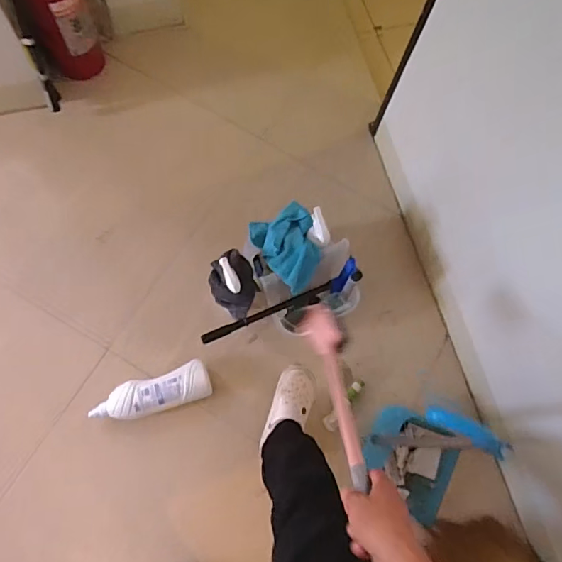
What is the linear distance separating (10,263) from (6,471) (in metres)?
0.62

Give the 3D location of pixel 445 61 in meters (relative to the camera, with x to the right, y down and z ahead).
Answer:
(0.380, -0.509, 1.075)

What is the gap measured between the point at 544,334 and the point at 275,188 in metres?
0.89

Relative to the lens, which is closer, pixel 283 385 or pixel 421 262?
pixel 283 385

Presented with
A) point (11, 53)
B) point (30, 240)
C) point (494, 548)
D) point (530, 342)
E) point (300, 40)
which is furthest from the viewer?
point (300, 40)

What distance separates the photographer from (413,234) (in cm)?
145.4

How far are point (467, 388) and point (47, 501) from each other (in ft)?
3.72

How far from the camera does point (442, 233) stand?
125.9 cm

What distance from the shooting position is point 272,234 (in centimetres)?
118.1

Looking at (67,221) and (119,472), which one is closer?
(119,472)

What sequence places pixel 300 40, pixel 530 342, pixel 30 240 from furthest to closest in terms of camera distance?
pixel 300 40 → pixel 30 240 → pixel 530 342

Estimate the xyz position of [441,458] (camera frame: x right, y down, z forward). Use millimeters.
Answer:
(423, 468, 1223)

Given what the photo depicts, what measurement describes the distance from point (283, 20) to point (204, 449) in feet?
5.08

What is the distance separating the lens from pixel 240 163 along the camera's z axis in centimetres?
152.0

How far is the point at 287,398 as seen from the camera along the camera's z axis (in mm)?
1170

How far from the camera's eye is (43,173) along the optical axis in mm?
1494

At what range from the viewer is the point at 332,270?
1247mm

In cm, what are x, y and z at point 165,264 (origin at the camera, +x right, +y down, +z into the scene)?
(-36.3, -5.3, 146.2)

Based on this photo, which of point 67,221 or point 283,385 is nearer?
point 283,385

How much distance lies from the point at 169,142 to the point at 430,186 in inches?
32.70

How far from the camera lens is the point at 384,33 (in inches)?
68.99

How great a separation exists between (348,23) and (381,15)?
126 mm

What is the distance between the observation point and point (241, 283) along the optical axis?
116.5cm
